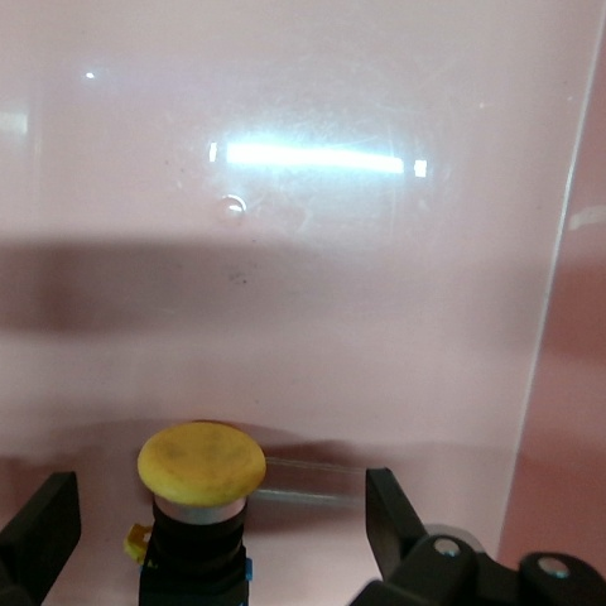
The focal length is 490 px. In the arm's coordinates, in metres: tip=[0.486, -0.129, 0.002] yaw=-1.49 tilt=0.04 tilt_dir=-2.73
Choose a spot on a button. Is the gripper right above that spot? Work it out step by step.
Button: at (200, 499)
Where the gripper would land: (223, 482)
Error right in the image ≈ -0.005 m
Error up in the image ≈ 0.007 m (as if seen from straight overhead; perspective puts the point's pixel below the landing spot)
Image right, in the arm's axes = (cos(yaw), sin(yaw)) = (cos(-1.49), sin(-1.49)) = (0.081, -0.997)
Image up, in the arm's axes = (-sin(yaw), cos(yaw)) = (0.997, 0.081)
Move = error right · image right + error up · image up = -0.005 · (0.081, -0.997) + 0.007 · (0.997, 0.081) = (0.007, 0.006) m
New position = tip + move = (0.486, -0.129) + (0.007, 0.006) = (0.493, -0.123) m
Distance to move = √(0.007² + 0.006²) = 0.009 m
Lined up (within 0.02 m)? 0.009 < 0.02, so yes
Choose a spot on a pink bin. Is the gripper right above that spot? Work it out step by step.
Pink bin: at (253, 253)
Where the gripper would land: (223, 482)
Error right in the image ≈ 0.011 m
Error up in the image ≈ 0.075 m
Image right, in the arm's axes = (cos(yaw), sin(yaw)) = (cos(-1.49), sin(-1.49)) = (0.081, -0.997)
Image up, in the arm's axes = (-sin(yaw), cos(yaw)) = (0.997, 0.081)
Move = error right · image right + error up · image up = 0.011 · (0.081, -0.997) + 0.075 · (0.997, 0.081) = (0.076, -0.005) m
New position = tip + move = (0.486, -0.129) + (0.076, -0.005) = (0.562, -0.134) m
Distance to move = √(0.076² + (-0.005)²) = 0.076 m
Lined up (within 0.02 m)? 0.076 ≥ 0.02, so no
